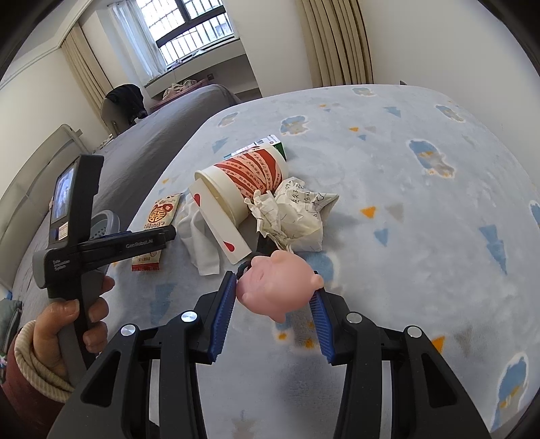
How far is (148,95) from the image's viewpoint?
1.887m

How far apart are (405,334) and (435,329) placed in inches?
3.32

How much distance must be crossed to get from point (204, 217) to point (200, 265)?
0.047m

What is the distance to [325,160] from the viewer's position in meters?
0.245

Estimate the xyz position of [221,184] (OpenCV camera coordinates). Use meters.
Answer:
(-0.043, -0.040, 0.171)

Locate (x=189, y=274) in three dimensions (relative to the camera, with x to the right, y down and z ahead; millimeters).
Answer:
(-83, 45, 197)

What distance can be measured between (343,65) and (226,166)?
5.727ft

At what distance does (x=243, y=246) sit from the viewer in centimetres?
17.7

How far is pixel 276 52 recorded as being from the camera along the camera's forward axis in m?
1.317

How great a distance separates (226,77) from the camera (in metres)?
2.006

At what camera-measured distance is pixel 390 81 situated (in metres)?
0.910

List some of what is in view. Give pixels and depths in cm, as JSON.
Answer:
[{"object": "pink pig toy", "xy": [274, 283], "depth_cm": 9.7}]

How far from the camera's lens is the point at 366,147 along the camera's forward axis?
0.242 m

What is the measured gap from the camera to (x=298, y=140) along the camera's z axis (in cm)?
29.5

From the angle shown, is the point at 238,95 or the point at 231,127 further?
the point at 238,95

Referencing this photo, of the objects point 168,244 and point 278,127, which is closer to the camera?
point 168,244

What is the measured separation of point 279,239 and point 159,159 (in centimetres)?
64.9

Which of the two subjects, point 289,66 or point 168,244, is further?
point 289,66
